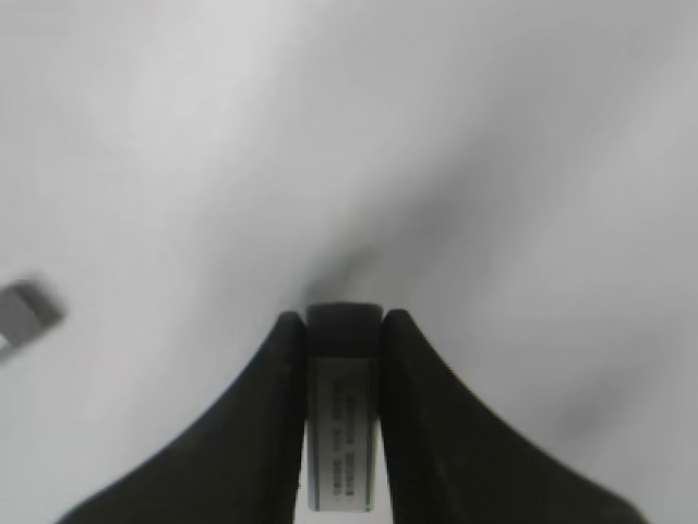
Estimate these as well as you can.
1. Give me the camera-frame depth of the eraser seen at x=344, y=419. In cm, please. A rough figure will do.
About 11 centimeters
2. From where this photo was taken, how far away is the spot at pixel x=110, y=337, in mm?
About 148 millimeters
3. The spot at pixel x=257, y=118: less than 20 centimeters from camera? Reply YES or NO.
YES
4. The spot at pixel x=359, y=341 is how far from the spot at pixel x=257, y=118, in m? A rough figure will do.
About 0.06 meters
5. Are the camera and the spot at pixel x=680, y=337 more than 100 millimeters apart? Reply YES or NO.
YES
